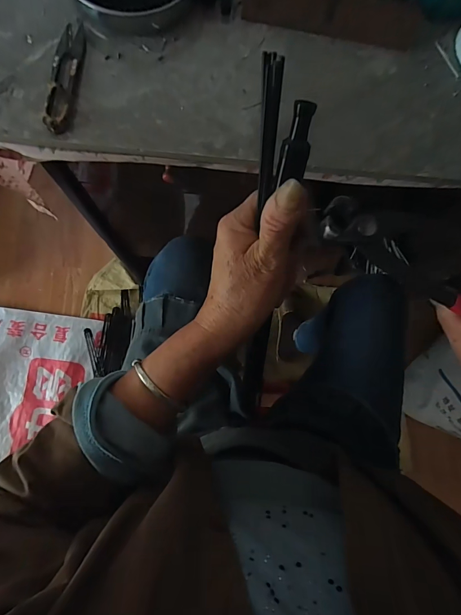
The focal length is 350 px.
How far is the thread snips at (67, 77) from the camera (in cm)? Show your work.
Opposite edges: (78, 20), (58, 134)
True size ≈ 11.1 cm
Size in the image = √((78 - 58)² + (134 - 20)²) = 116 px
Distance = focal length × true size / size in the image = 350 × 11.1 / 116 = 33.5 cm
